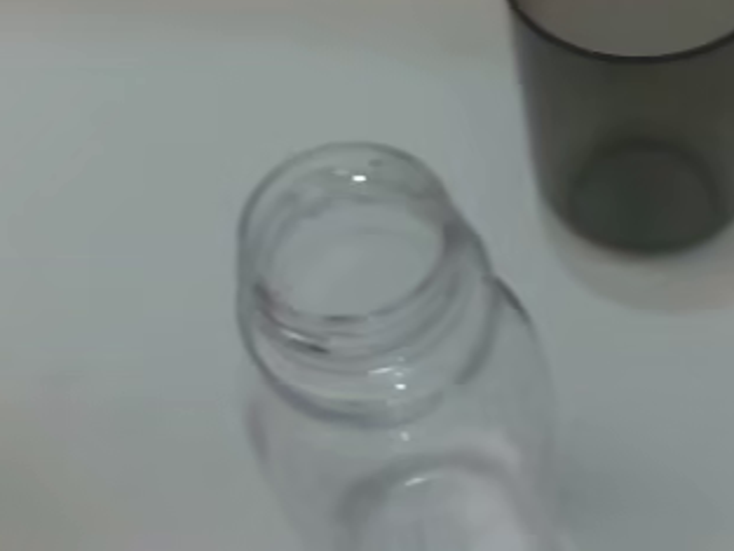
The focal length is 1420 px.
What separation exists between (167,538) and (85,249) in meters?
0.102

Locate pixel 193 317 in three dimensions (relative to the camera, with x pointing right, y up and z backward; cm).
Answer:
(-5.1, -1.3, -42.1)

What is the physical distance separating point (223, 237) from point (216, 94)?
0.196 feet

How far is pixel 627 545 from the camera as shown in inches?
14.47

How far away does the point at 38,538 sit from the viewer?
0.388 meters

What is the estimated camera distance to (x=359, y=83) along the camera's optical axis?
46.9cm

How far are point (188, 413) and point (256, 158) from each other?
3.67 inches

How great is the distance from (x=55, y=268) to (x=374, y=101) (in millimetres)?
116

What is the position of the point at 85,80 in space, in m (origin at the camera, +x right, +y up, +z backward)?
(-0.096, 0.066, -0.481)

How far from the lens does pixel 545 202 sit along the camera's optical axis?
433 millimetres

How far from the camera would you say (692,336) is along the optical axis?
0.400m

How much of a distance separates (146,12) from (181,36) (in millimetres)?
19

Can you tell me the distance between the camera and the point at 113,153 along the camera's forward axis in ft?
1.512

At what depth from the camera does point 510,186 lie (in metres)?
0.437

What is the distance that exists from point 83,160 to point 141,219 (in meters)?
0.034

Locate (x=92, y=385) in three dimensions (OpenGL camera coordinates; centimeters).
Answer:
(-7.9, -3.2, -41.1)

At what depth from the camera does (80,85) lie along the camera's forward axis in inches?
18.89

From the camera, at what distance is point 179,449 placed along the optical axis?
396mm
